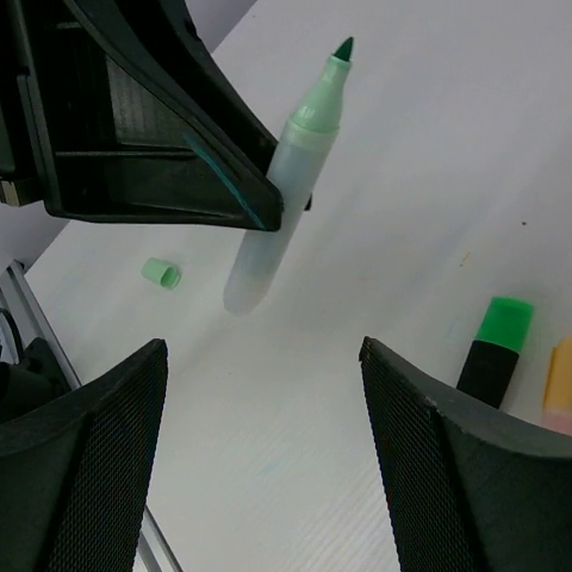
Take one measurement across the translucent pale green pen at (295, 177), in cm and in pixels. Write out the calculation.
Actual size ≈ 1.5 cm
Opposite edges: (269, 166), (313, 185)
Apparent size = sqrt((313 - 269)^2 + (185 - 166)^2) = 48 px
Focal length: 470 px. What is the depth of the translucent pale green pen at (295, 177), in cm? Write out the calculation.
Distance = focal length * actual size / apparent size = 470 * 1.5 / 48 = 14.7 cm
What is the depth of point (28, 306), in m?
0.618
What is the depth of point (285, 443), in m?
0.336
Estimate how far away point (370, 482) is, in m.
0.294
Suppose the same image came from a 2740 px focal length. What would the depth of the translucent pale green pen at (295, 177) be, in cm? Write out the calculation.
Distance = focal length * actual size / apparent size = 2740 * 1.5 / 48 = 85.6 cm
